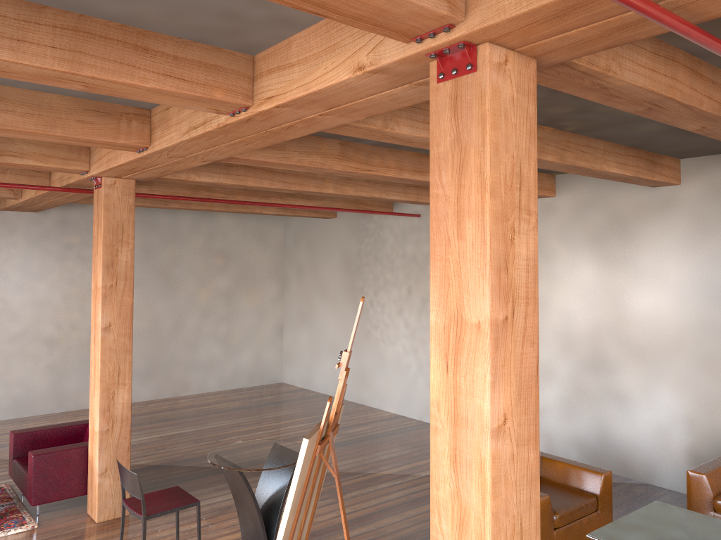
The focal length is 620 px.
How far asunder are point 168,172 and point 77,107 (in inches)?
51.4

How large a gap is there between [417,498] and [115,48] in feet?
16.5

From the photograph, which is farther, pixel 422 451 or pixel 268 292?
pixel 268 292

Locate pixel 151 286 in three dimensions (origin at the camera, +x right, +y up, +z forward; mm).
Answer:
(-3558, -771, 10595)

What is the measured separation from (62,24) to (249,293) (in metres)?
9.32

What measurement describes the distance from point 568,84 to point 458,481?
181cm

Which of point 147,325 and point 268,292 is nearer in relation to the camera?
point 147,325

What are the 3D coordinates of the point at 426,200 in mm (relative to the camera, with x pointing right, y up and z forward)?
(866, 542, 8203)

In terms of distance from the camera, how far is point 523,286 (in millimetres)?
2292

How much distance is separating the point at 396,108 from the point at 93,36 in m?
1.44

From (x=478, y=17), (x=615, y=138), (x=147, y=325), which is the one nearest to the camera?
(x=478, y=17)

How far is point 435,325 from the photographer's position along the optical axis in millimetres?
2366

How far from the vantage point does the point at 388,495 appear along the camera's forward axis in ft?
20.4

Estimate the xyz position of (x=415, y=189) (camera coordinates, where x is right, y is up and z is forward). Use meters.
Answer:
(0.71, 0.67, 8.08)

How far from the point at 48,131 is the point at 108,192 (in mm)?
1697

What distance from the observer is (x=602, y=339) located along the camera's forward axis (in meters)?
7.01

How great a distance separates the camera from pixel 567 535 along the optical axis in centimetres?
482

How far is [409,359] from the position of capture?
30.9 ft

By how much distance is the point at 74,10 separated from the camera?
2.71 m

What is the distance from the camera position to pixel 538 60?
242 centimetres

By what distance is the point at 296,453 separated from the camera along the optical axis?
14.8 feet

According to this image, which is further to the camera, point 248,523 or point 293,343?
point 293,343

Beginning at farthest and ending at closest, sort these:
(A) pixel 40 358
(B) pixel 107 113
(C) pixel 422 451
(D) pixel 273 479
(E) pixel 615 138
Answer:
(A) pixel 40 358
(C) pixel 422 451
(E) pixel 615 138
(D) pixel 273 479
(B) pixel 107 113
